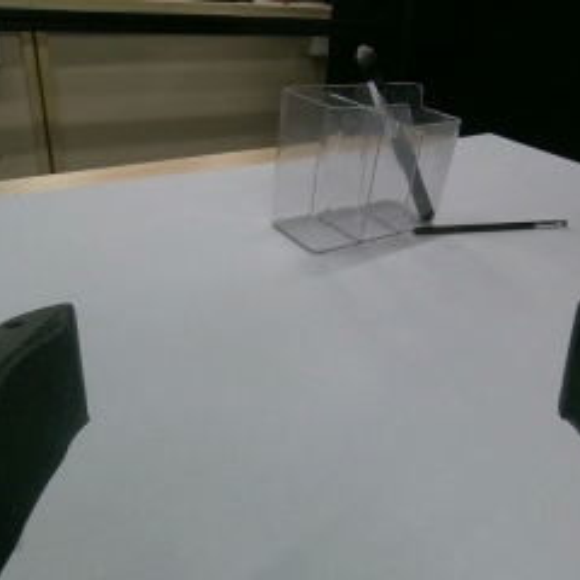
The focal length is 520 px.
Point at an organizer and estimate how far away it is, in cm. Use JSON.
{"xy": [366, 153], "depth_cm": 34.2}
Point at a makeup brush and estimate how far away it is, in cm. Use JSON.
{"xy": [366, 54], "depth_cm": 37.7}
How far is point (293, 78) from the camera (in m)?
1.725
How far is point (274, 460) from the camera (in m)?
0.210
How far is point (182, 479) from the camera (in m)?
0.199
